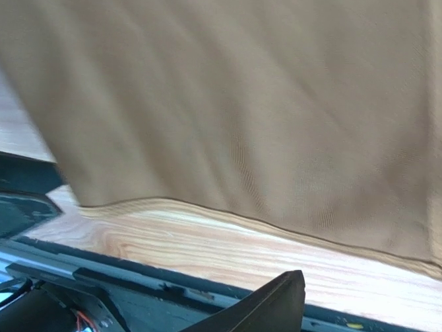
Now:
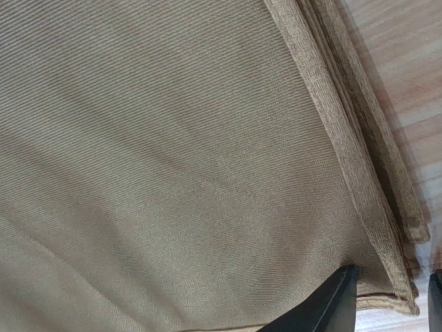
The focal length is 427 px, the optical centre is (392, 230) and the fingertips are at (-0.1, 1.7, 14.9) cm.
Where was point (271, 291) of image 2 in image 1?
[337, 217]
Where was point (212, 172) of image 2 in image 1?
[333, 108]
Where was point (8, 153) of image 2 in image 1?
[193, 32]
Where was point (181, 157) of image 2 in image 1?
[314, 87]
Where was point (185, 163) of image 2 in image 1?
[315, 92]
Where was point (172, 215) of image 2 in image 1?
[288, 127]
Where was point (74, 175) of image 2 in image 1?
[231, 69]
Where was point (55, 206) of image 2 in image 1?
[206, 84]
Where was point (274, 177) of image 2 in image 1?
[377, 131]
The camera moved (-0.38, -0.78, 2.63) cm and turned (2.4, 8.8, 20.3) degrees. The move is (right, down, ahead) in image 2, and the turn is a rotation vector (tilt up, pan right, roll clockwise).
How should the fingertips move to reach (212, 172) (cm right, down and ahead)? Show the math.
In image 1: (333, 108)
Lens distortion: small, but the point shifts too little to triangulate reliably
Estimated depth ≈ 13.4 cm
Right of the camera = (x - centre x) · depth / focal length = (212 - 392) · 13.4 / 427 = -5.6 cm
Down from the camera = (y - centre y) · depth / focal length = (172 - 230) · 13.4 / 427 = -1.8 cm
From the fingertips = (right, down, depth) - fingertips = (-5.6, -1.8, 13.4) - (-0.1, 1.7, 14.9) = (-5.5, -3.5, -1.5) cm
Between the fingers? no
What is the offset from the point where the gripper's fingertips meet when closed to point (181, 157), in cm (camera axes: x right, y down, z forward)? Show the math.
In image 1: (314, 87)
Lens distortion: small, but the point shifts too little to triangulate reliably
Estimated depth ≈ 13.1 cm
Right of the camera = (x - centre x) · depth / focal length = (181 - 392) · 13.1 / 427 = -6.5 cm
Down from the camera = (y - centre y) · depth / focal length = (157 - 230) · 13.1 / 427 = -2.2 cm
From the fingertips = (right, down, depth) - fingertips = (-6.5, -2.2, 13.1) - (-0.1, 1.7, 14.9) = (-6.4, -3.9, -1.8) cm
Between the fingers? no
